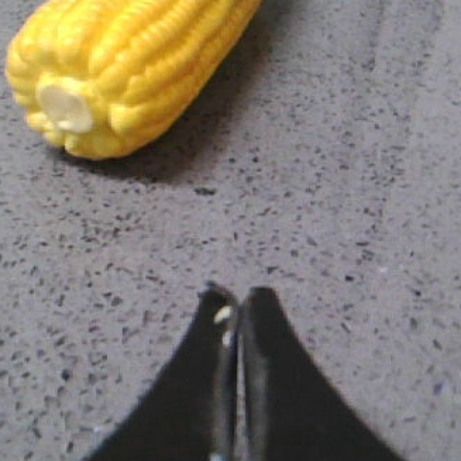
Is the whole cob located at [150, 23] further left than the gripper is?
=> Yes
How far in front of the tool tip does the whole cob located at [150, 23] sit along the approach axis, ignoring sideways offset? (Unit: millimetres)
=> 97 millimetres
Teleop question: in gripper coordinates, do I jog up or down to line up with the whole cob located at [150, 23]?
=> Up
